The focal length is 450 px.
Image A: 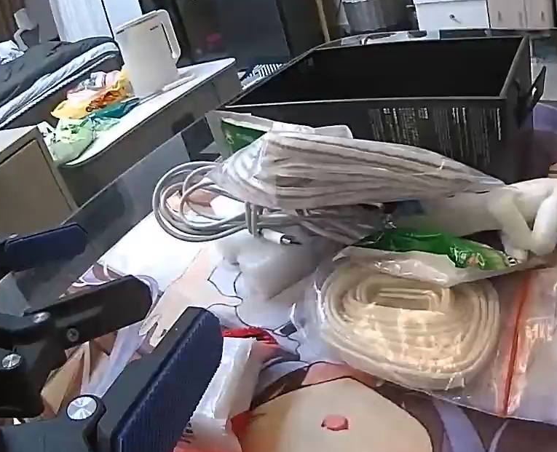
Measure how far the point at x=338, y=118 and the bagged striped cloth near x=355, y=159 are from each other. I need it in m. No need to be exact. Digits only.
0.07

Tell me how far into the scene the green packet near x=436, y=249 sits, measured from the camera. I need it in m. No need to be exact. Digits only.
0.18

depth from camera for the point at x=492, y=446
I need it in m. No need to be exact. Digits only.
0.13

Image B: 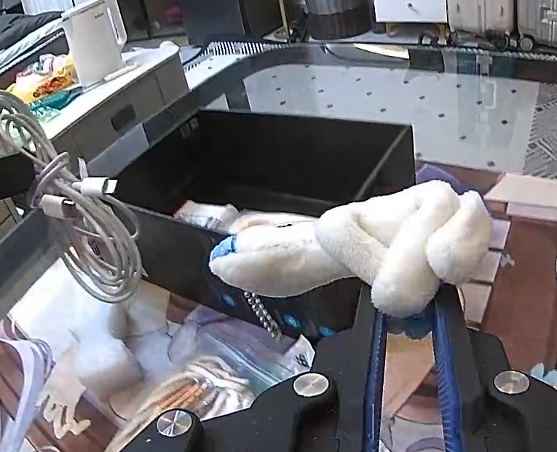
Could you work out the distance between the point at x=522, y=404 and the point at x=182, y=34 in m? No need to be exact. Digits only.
2.95

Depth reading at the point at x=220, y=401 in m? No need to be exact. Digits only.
0.19

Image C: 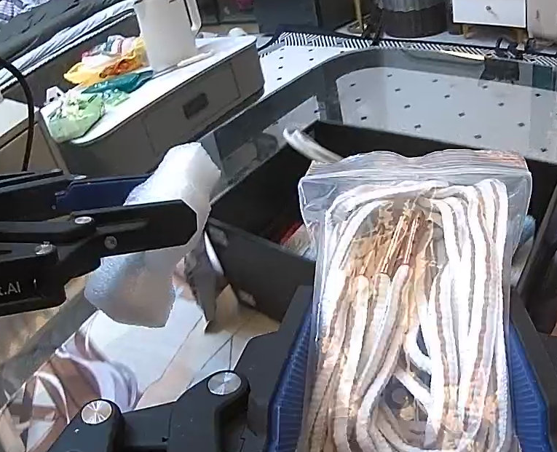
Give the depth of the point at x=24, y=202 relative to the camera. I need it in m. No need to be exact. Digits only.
0.20

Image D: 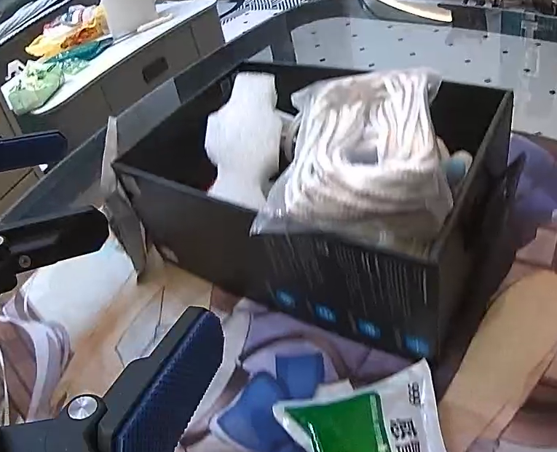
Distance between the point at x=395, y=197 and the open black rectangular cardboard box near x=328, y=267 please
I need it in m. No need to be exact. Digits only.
0.04

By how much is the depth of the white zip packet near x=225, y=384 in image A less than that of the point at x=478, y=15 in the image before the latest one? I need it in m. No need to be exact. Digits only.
1.49

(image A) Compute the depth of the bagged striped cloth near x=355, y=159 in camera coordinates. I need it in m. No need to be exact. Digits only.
0.17

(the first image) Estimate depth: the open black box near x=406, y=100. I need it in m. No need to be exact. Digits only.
0.21

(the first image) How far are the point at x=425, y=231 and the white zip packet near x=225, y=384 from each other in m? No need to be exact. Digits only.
0.11

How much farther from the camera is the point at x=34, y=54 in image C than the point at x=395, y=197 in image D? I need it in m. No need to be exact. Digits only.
1.44

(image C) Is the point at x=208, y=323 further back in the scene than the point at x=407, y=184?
Yes.

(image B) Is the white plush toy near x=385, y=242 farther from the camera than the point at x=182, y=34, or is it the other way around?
point at x=182, y=34

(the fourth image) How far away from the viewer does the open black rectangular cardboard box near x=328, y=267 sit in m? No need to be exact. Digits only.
0.17

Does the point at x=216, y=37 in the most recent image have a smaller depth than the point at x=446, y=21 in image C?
Yes.

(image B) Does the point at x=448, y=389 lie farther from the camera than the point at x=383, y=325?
No.

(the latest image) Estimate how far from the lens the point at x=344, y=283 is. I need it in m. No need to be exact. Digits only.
0.17

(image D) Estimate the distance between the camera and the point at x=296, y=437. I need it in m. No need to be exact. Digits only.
0.17

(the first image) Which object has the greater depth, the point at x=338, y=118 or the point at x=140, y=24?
point at x=140, y=24

